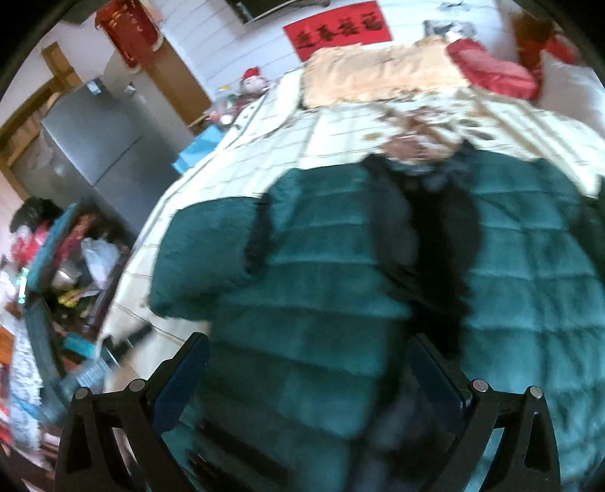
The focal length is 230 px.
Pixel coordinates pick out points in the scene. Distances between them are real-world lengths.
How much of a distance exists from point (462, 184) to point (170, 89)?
178.0 centimetres

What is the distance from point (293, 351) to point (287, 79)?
1074 millimetres

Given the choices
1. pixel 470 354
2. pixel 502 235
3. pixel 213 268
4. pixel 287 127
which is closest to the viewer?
pixel 470 354

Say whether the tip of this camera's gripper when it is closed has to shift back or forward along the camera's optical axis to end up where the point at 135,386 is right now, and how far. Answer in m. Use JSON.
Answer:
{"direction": "back", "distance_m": 0.071}

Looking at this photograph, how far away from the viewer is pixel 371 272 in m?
0.194

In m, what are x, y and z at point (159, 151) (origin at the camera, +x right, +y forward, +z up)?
(-1.092, 1.350, 0.881)

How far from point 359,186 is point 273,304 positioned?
16.7 cm

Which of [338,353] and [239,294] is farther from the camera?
[239,294]

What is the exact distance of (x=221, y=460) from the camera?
14.2cm

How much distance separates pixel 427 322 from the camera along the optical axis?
0.145 m

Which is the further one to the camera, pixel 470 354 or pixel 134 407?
pixel 470 354

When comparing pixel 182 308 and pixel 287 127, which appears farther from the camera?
pixel 287 127

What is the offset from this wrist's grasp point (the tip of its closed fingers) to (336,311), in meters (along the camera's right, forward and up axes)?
(0.025, 0.056, 0.002)

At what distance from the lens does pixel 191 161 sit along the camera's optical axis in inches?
36.17

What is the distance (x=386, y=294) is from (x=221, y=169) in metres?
0.631

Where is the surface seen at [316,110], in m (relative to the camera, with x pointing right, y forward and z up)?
(0.043, 0.715, 0.582)

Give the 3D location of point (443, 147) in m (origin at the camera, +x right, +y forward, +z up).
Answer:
(0.219, 0.285, 0.192)

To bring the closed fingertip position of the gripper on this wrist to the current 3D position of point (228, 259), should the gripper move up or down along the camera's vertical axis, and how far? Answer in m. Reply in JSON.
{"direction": "up", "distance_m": 0.046}

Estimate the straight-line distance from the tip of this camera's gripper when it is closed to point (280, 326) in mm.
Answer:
73

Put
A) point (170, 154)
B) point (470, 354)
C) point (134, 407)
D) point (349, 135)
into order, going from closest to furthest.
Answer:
point (134, 407)
point (470, 354)
point (349, 135)
point (170, 154)

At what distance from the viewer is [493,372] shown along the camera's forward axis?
0.105 meters

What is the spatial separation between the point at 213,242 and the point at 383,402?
0.761ft

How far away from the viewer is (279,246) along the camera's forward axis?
259 millimetres

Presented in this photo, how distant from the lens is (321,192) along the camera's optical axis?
281 mm

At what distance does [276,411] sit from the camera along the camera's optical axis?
153 mm

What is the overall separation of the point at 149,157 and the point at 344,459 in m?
1.880

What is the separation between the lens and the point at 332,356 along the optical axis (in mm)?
162
